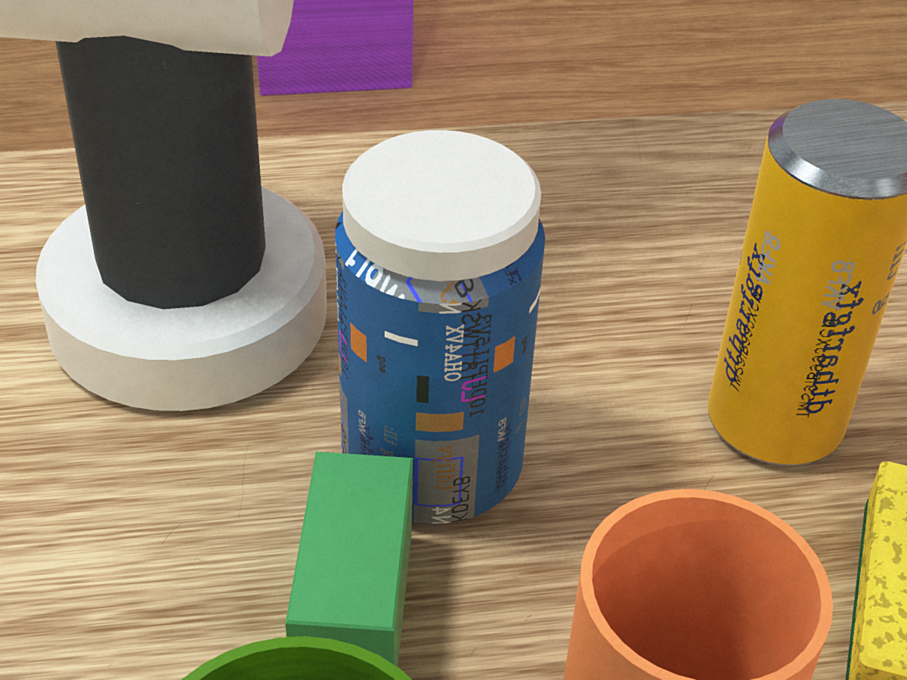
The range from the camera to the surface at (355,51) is 192.8 cm.
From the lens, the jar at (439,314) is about 43.3 cm away.
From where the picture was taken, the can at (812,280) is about 46.9 cm away.
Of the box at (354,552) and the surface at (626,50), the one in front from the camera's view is the box at (354,552).
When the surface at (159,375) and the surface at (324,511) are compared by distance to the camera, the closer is the surface at (324,511).
